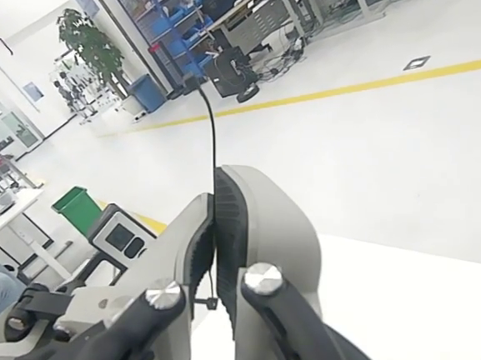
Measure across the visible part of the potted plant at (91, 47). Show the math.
True size ≈ 123.6 cm
Opposite edges: (60, 16), (128, 83)
Size in pixels = √((128 - 60)² + (83 - 16)²) = 95 px
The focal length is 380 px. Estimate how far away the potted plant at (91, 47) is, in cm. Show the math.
Distance from the camera = focal length · true size / size in pixels = 380 · 123.6 / 95 = 494.4 cm
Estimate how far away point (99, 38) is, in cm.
506.3
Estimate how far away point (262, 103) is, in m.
3.232
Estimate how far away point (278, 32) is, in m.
4.392
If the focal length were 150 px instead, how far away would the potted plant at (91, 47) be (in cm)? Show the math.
Distance from the camera = focal length · true size / size in pixels = 150 · 123.6 / 95 = 195.2 cm
